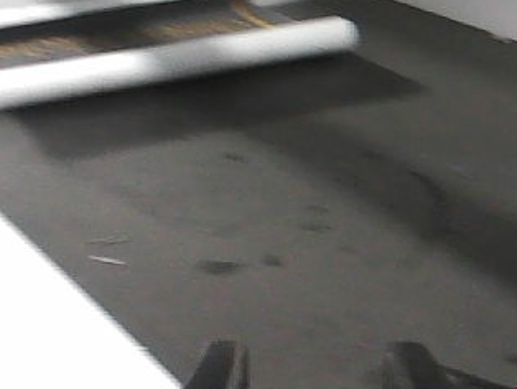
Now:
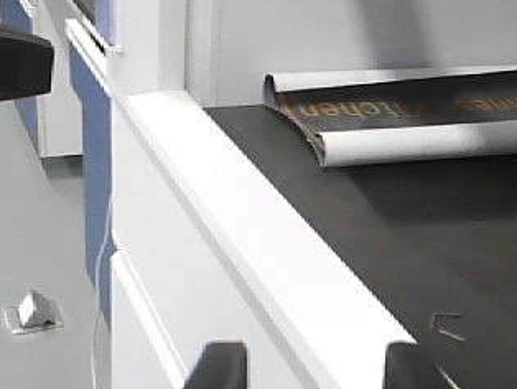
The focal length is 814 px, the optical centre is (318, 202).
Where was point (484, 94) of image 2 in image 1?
[171, 21]
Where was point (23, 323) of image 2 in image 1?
out of view
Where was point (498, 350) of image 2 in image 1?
[154, 266]
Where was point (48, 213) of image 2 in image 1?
out of view
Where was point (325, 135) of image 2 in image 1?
out of view
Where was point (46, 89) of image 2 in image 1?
out of view
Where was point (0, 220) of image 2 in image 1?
out of view
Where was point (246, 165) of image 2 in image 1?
out of view
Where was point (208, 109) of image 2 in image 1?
out of view
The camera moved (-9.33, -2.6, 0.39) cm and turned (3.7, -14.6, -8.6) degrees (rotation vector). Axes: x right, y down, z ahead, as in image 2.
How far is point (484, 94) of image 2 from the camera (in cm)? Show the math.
Match in image 1: (171, 21)
Lens distortion: small
Corrected for the turn = (171, 21) rotated by (-3.7, 14.6, 8.6) degrees = (404, 73)
Disparity in x = 404 − 484 = -80 px
Pixels from centre = 404 − 318 = 86 px
Depth = (focal length × move right − pixels from centre × move ahead) ÷ disparity = (814 × (-9.33) − 86 × 0.39) ÷ (-80) = (-7594.62 − 33.54) ÷ (-80) = -7628.16 ÷ (-80) = 95.4 cm
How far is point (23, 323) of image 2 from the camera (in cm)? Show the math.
Match in image 1: out of view, so can't triangulate
Depth ≈ 181.4 cm
